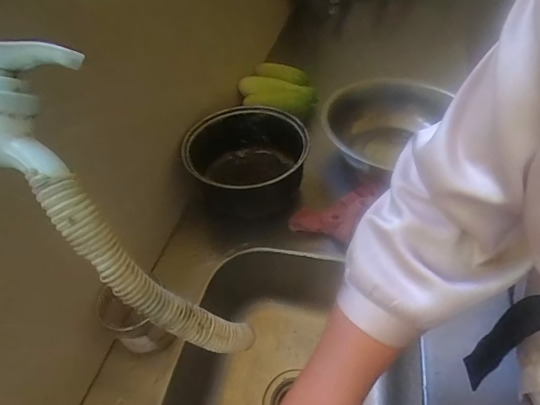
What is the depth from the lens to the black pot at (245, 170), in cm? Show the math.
Opposite edges: (180, 151), (308, 151)
Real size parallel to the image plane ≈ 22.9 cm
Apparent size = 308 - 180 = 128 px
Focal length ≈ 370 px
Distance = focal length * real size / apparent size = 370 * 22.9 / 128 = 66.2 cm
